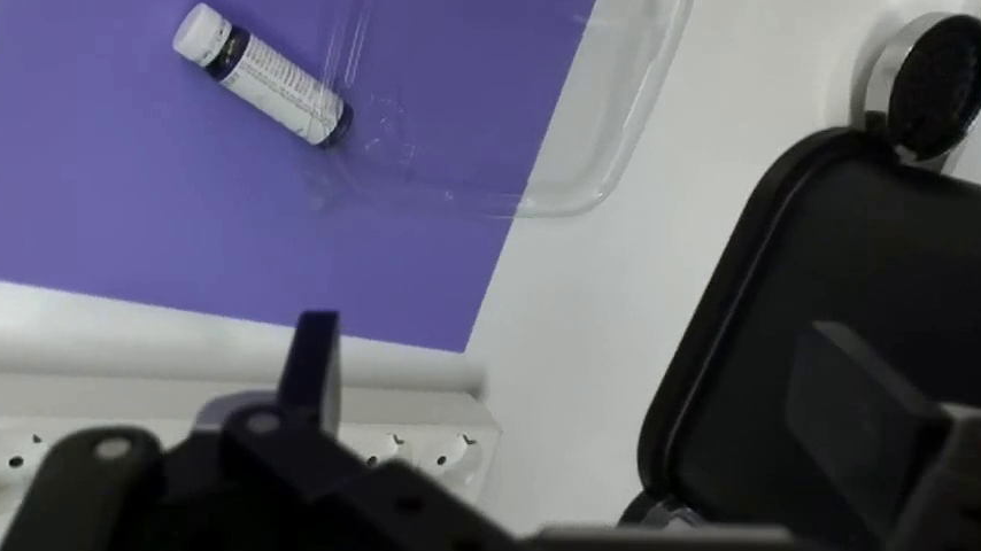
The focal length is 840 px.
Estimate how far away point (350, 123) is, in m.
0.371
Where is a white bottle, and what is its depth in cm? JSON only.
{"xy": [216, 44], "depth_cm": 33.3}
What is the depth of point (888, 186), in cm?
49.5
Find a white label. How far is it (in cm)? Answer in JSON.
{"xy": [267, 78], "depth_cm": 34.3}
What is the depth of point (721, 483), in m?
0.524
